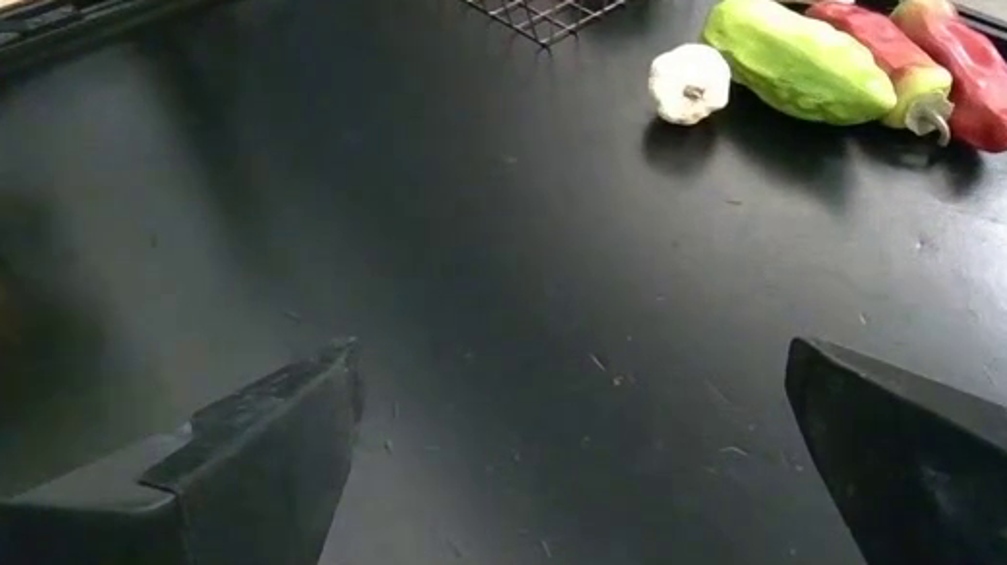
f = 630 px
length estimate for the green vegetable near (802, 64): 12 centimeters
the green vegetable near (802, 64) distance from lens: 34 centimeters
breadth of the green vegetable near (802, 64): 5 centimeters
